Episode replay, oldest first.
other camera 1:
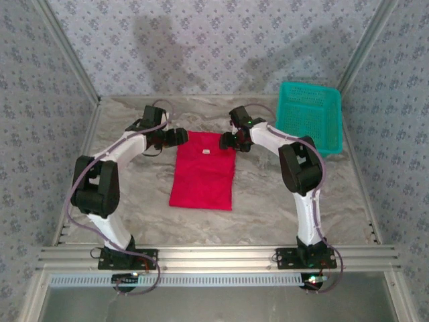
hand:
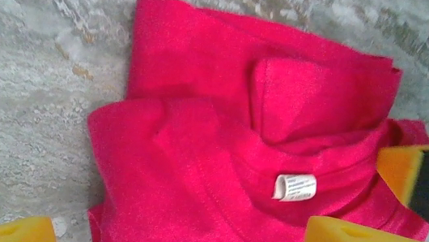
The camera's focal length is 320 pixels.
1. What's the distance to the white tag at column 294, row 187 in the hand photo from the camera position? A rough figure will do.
Approx. 8in
